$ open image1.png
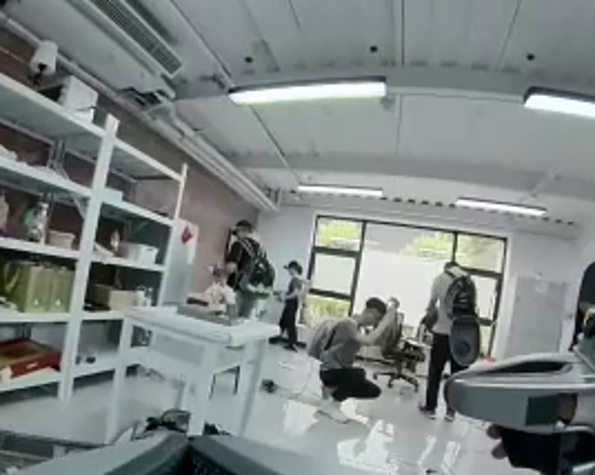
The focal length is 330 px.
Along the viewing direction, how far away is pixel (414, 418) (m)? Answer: 3.19 m
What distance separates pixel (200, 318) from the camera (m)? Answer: 1.70 m
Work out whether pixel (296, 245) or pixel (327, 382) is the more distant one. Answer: Pixel (296, 245)
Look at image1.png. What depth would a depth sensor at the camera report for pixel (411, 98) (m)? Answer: 3.18 m
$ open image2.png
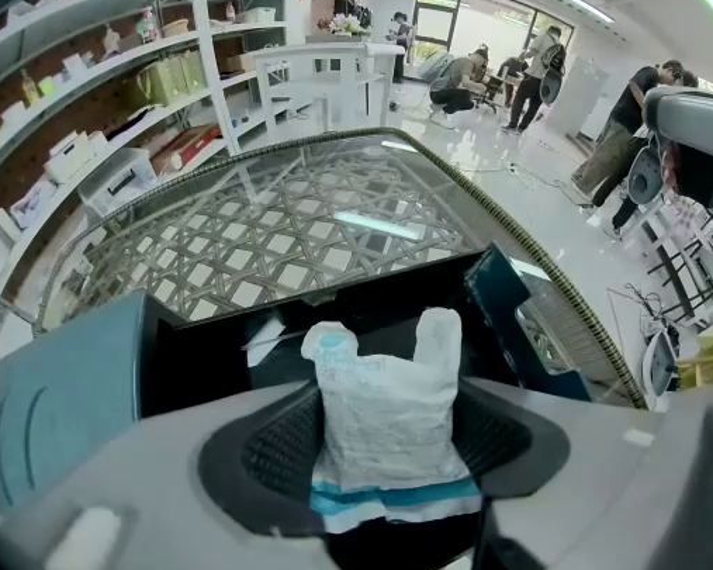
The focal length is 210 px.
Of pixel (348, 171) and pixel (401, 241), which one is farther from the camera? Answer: Pixel (348, 171)
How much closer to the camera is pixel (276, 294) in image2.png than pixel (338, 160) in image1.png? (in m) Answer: 4.44 m
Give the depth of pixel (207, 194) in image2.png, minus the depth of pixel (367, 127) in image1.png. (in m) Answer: -3.58 m
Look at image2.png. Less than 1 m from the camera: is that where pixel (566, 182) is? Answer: No
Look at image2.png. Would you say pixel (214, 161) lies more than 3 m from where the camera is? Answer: No
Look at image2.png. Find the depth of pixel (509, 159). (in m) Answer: 1.64 m
